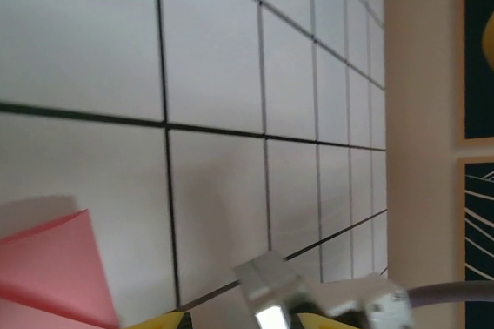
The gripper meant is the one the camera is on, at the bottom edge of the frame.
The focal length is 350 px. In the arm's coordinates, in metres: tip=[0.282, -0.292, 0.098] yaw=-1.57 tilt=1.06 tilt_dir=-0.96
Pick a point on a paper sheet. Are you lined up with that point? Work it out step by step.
Paper sheet: pixel (37, 271)
Spot straight below the gripper: (74, 293)
Error right in the image ≈ -0.015 m
Error up in the image ≈ 0.010 m
Image right, in the arm's axes = (cos(yaw), sin(yaw)) = (cos(-1.57), sin(-1.57)) = (0.001, -1.000)
Image up, in the arm's axes = (-sin(yaw), cos(yaw)) = (1.000, 0.001)
Move = error right * image right + error up * image up = -0.015 * (0.001, -1.000) + 0.010 * (1.000, 0.001) = (0.010, 0.015) m
New position = tip + move = (0.282, -0.292) + (0.010, 0.015) = (0.292, -0.277) m
Length of the move = sqrt(0.010^2 + 0.015^2) = 0.018 m
Lined up (within 0.02 m)? 0.018 < 0.02, so yes
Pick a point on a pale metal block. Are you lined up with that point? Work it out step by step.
Pale metal block: pixel (266, 284)
Spot straight below the gripper: (74, 293)
Error right in the image ≈ 0.042 m
Error up in the image ≈ 0.005 m
Image right, in the arm's axes = (cos(yaw), sin(yaw)) = (cos(-1.57), sin(-1.57)) = (0.001, -1.000)
Image up, in the arm's axes = (-sin(yaw), cos(yaw)) = (1.000, 0.001)
Move = error right * image right + error up * image up = 0.042 * (0.001, -1.000) + 0.005 * (1.000, 0.001) = (0.005, -0.042) m
New position = tip + move = (0.282, -0.292) + (0.005, -0.042) = (0.287, -0.334) m
Length of the move = sqrt(0.005^2 + (-0.042)^2) = 0.042 m
Lined up (within 0.02 m)? 0.042 >= 0.02, so no
